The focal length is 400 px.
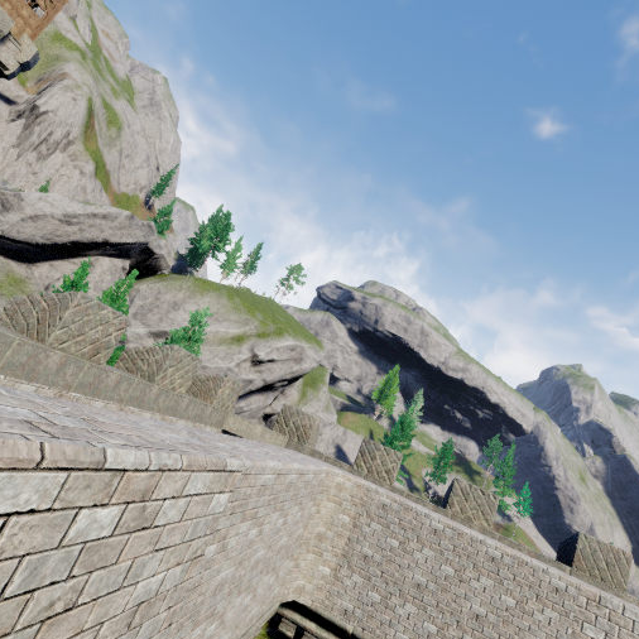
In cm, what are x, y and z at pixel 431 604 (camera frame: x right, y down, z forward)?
(214, 543, 774)

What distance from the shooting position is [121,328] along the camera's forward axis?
7.71m

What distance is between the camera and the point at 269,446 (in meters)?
6.75

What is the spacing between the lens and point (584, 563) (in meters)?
10.9

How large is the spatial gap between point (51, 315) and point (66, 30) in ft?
272

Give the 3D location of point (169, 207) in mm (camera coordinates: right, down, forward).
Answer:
(-23734, -17820, 64757)

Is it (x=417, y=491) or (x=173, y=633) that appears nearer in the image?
(x=173, y=633)

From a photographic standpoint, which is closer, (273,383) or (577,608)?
(577,608)

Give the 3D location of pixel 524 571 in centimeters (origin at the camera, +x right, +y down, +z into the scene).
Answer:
(389, 477, 762)

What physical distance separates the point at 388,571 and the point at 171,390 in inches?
240

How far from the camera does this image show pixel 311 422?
13743 mm

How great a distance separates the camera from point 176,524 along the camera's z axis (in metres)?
2.98

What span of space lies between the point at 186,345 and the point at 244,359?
32161 mm

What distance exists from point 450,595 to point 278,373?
1746 inches

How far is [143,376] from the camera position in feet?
30.5

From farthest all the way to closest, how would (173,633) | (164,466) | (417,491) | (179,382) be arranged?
(417,491) > (179,382) > (173,633) > (164,466)

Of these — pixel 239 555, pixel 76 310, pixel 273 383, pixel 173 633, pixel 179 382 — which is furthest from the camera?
pixel 273 383

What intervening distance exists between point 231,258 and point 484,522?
176ft

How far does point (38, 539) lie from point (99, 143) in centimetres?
7483

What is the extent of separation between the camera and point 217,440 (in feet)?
14.7

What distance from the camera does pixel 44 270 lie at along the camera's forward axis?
40803mm

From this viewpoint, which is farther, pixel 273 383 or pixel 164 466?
pixel 273 383

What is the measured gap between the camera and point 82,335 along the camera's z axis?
696 centimetres
